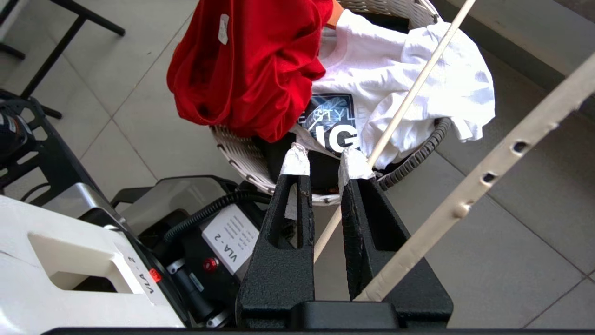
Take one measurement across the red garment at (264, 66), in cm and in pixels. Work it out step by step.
Real span ≈ 20.4 cm
Edges: (173, 56), (324, 73)
Span in the image = √((324 − 173)² + (73 − 56)²) = 152 px
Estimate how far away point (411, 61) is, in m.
0.372
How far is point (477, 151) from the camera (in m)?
0.645
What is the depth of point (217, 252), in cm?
55.9
